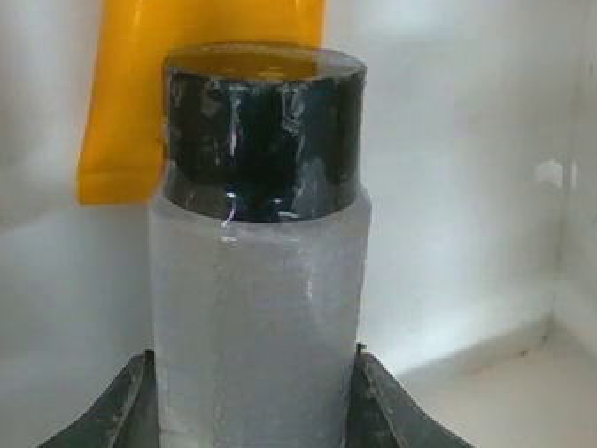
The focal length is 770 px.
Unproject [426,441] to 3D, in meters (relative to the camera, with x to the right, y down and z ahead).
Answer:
(0.016, 0.028, 0.096)

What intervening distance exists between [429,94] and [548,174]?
0.143 feet

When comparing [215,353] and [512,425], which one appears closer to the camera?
[215,353]

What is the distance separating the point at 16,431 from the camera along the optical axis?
0.523 ft

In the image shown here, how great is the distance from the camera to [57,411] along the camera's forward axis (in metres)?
0.161

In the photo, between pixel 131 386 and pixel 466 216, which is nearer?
pixel 131 386

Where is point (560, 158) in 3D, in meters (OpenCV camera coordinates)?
(0.062, -0.015, 0.187)

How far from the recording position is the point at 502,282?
0.196m

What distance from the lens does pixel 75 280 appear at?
148 millimetres

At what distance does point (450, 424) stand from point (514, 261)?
0.144 ft

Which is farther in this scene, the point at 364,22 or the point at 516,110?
the point at 516,110

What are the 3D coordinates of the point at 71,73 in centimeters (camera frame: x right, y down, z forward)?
(-3.9, -2.5, 13.0)

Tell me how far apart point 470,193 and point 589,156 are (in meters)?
0.030

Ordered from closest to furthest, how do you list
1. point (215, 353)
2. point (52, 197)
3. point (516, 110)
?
point (215, 353) < point (52, 197) < point (516, 110)

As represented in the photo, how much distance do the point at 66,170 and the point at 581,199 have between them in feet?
0.398

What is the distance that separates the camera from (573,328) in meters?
0.205

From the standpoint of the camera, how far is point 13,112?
0.430 ft

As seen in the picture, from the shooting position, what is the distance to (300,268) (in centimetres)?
11.1

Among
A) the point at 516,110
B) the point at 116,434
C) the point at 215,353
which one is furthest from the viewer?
the point at 516,110

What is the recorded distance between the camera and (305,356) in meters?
0.118

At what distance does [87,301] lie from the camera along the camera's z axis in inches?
5.95

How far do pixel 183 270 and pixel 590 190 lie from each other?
0.114 meters

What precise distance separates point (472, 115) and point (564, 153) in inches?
1.23
